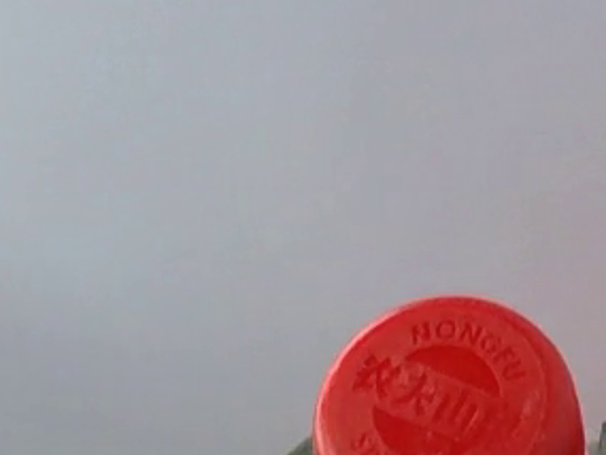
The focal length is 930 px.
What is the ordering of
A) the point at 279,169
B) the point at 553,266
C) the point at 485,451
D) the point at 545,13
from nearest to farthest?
the point at 485,451
the point at 545,13
the point at 553,266
the point at 279,169

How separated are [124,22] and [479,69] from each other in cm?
25.6

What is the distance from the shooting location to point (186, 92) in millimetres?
715

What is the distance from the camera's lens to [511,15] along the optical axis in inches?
24.09

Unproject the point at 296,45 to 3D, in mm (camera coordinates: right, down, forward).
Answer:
(-1, -125, 673)

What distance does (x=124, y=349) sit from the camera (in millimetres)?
810

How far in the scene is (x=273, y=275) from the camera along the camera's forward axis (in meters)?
0.739

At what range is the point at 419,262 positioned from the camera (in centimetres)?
69.3

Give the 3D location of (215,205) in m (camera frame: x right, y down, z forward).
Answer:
(-0.062, -0.016, 0.736)

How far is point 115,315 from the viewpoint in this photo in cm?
80.1

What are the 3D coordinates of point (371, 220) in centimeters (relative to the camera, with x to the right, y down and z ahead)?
(5.2, -0.5, 69.5)

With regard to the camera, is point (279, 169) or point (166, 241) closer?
point (279, 169)

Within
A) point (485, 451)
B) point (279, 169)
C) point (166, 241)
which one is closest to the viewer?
point (485, 451)

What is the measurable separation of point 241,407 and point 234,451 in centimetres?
4.6

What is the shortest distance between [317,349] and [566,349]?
0.199 metres

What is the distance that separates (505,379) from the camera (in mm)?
96

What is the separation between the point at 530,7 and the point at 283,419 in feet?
1.283

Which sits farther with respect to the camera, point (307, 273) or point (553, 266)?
point (307, 273)

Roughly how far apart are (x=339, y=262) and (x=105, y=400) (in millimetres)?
259

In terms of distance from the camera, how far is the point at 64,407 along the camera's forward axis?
853mm

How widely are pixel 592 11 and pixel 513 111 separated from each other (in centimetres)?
8.6

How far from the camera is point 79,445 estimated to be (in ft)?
2.836

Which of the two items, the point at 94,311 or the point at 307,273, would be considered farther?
the point at 94,311
